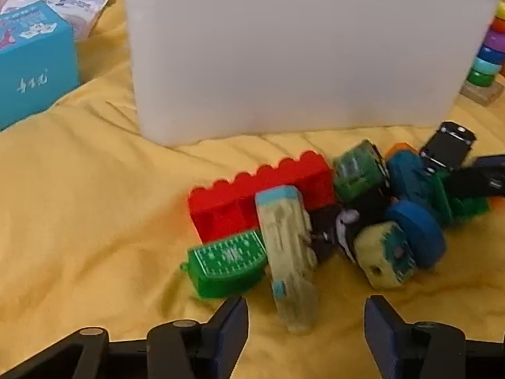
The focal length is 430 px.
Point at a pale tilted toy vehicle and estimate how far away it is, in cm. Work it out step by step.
Pixel: (288, 254)
Opposite edges: (278, 187), (305, 331)
Size in the image = √((305 − 278)² + (331 − 187)²) = 147 px
Real size ≈ 6.7 cm
Distance = focal length × real size / size in the image = 430 × 6.7 / 147 = 19.6 cm
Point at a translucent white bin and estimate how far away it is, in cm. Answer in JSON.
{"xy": [299, 32], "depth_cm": 23.1}
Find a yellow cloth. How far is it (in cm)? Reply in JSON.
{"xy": [21, 260], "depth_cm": 18.0}
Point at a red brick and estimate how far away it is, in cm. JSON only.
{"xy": [248, 192], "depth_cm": 20.7}
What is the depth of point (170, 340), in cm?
9.2
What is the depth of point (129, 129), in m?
0.264
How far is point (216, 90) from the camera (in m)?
0.245
